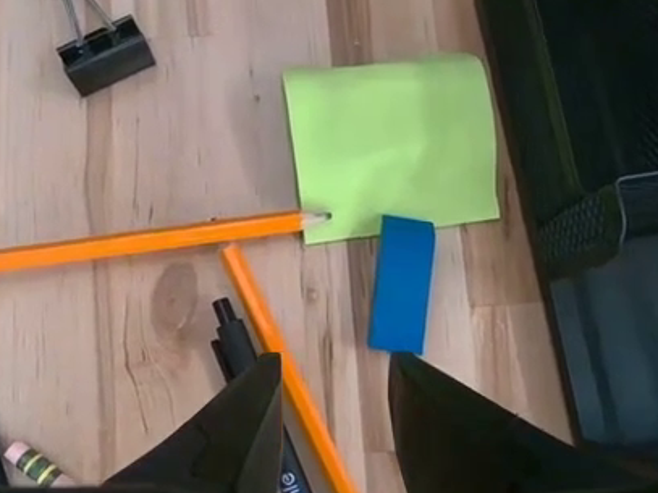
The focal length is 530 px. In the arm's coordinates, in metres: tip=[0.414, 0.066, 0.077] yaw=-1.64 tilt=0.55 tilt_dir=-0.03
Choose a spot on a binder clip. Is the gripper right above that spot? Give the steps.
Binder clip: at (105, 55)
Spot straight below the gripper: (328, 379)
Error right in the picture ≈ -0.083 m
Error up in the picture ≈ 0.119 m
Picture right, in the arm's axes = (cos(yaw), sin(yaw)) = (cos(-1.64), sin(-1.64)) = (-0.069, -0.998)
Picture up, in the arm's axes = (-sin(yaw), cos(yaw)) = (0.998, -0.069)
Move = error right · picture right + error up · picture up = -0.083 · (-0.069, -0.998) + 0.119 · (0.998, -0.069) = (0.124, 0.075) m
Goal = tip + move = (0.414, 0.066) + (0.124, 0.075) = (0.538, 0.141) m
Length of the move = √(0.124² + 0.075²) = 0.145 m
Lined up (within 0.02 m)? 0.145 ≥ 0.02, so no
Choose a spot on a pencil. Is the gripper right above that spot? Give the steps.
Pencil: at (267, 330)
Spot straight below the gripper: (328, 379)
Error right in the picture ≈ -0.022 m
Error up in the picture ≈ 0.018 m
Picture right, in the arm's axes = (cos(yaw), sin(yaw)) = (cos(-1.64), sin(-1.64)) = (-0.069, -0.998)
Picture up, in the arm's axes = (-sin(yaw), cos(yaw)) = (0.998, -0.069)
Move = error right · picture right + error up · picture up = -0.022 · (-0.069, -0.998) + 0.018 · (0.998, -0.069) = (0.019, 0.021) m
Goal = tip + move = (0.414, 0.066) + (0.019, 0.021) = (0.433, 0.087) m
Length of the move = √(0.019² + 0.021²) = 0.028 m
Lined up (within 0.02 m)? 0.028 ≥ 0.02, so no
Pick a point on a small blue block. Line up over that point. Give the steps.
Small blue block: at (403, 259)
Spot straight below the gripper: (328, 379)
Error right in the picture ≈ 0.027 m
Error up in the picture ≈ 0.043 m
Picture right, in the arm's axes = (cos(yaw), sin(yaw)) = (cos(-1.64), sin(-1.64)) = (-0.069, -0.998)
Picture up, in the arm's axes = (-sin(yaw), cos(yaw)) = (0.998, -0.069)
Move = error right · picture right + error up · picture up = 0.027 · (-0.069, -0.998) + 0.043 · (0.998, -0.069) = (0.041, -0.030) m
Goal = tip + move = (0.414, 0.066) + (0.041, -0.030) = (0.455, 0.036) m
Length of the move = √(0.041² + (-0.030)²) = 0.051 m
Lined up already (within 0.02 m)? 0.051 ≥ 0.02, so no
